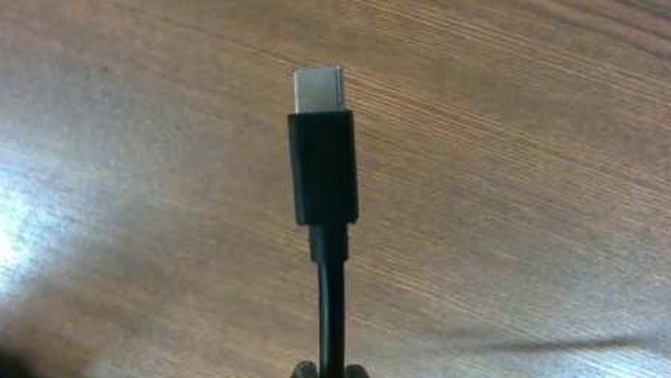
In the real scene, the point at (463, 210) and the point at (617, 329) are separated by 112 millimetres, point to point.
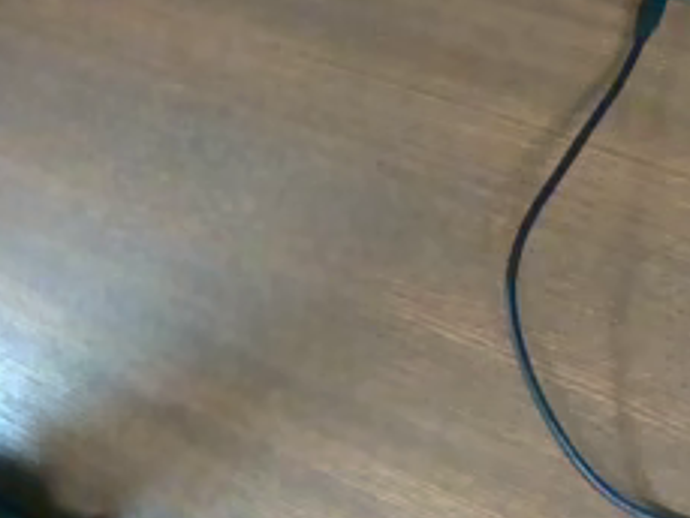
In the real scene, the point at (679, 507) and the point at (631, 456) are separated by 27 millimetres, point to point.
